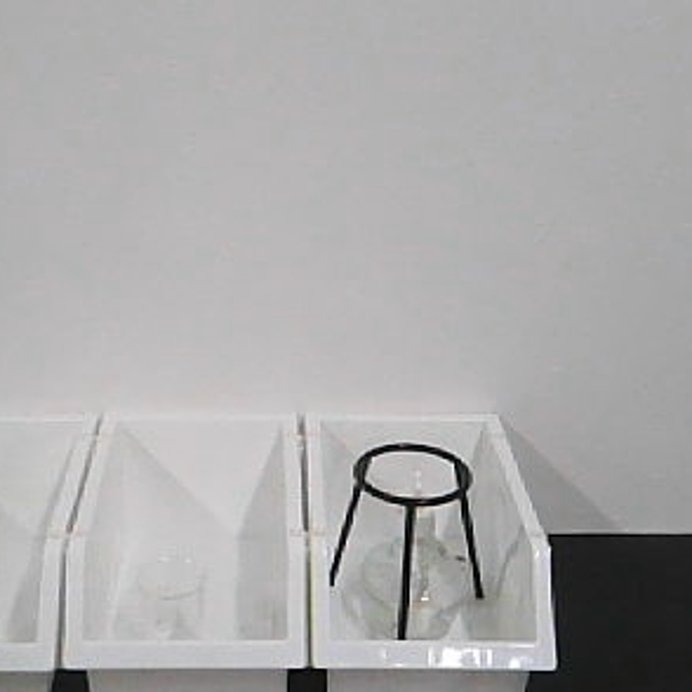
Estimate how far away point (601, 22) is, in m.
0.803
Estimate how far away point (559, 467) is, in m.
0.936
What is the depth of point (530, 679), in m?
0.745
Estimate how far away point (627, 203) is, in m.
0.850
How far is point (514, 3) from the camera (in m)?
0.793
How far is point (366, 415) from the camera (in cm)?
91.4
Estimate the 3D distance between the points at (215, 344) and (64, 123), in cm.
20.0
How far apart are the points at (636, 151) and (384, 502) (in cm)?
32.7
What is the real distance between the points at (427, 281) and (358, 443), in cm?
13.8
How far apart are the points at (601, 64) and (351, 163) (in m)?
0.186
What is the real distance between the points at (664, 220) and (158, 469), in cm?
43.0
